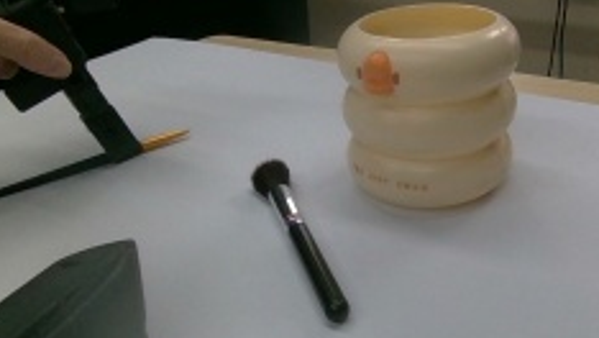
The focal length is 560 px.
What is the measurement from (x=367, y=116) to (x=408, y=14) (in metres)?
0.084

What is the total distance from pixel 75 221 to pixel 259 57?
0.330m

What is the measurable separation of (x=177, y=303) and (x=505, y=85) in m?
0.209

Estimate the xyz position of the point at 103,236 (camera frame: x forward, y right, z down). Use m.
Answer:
(0.346, -0.116, 0.042)

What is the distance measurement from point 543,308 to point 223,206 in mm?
202

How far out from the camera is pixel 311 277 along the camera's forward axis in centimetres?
27.2

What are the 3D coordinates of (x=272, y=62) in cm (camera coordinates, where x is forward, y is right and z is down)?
(61.5, -2.7, -11.2)

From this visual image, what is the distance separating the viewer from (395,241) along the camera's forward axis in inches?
11.80

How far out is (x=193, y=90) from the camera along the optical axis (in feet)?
1.856

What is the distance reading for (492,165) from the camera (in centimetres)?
31.2

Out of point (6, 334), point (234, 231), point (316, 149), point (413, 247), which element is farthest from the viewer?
point (316, 149)

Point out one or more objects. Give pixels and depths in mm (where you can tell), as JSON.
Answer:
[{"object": "slim stick", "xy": [88, 165], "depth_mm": 432}, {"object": "cream ring-shaped holder", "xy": [428, 108]}]

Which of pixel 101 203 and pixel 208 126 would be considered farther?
pixel 208 126

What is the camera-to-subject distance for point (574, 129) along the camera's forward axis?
1.283ft

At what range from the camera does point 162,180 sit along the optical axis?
1.322 ft

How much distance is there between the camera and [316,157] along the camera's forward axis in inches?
15.86

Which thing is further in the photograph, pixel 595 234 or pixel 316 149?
pixel 316 149

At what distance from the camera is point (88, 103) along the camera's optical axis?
15.37 inches
